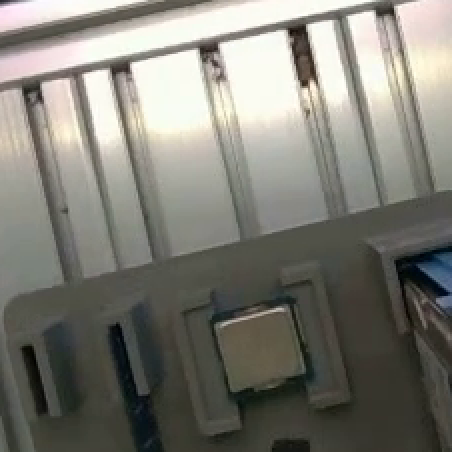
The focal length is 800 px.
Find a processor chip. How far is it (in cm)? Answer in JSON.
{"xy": [259, 345], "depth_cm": 32.7}
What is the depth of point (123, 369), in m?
0.314
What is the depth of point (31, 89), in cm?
35.1
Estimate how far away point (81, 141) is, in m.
0.347
